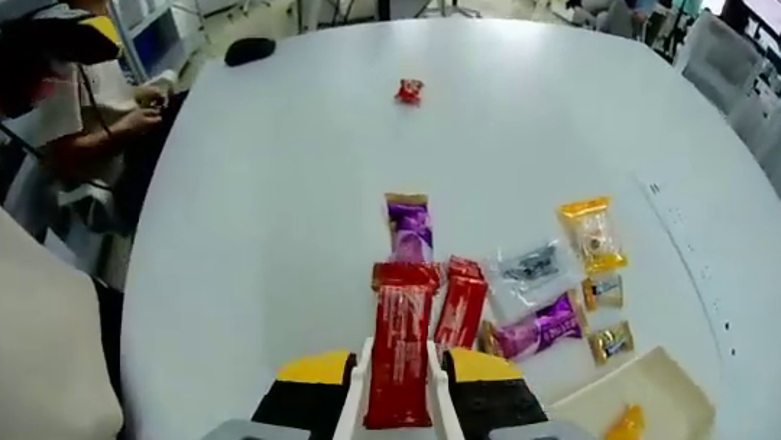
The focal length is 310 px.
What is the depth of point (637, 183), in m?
0.279
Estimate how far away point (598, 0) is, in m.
1.395
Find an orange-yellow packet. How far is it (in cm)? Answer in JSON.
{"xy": [587, 220], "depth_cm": 23.0}
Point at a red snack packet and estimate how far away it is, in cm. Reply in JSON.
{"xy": [462, 310], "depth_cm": 19.6}
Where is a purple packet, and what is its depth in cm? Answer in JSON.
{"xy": [408, 212], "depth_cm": 23.8}
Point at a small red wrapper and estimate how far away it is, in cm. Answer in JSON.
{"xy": [411, 89], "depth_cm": 34.7}
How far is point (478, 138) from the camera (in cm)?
31.2
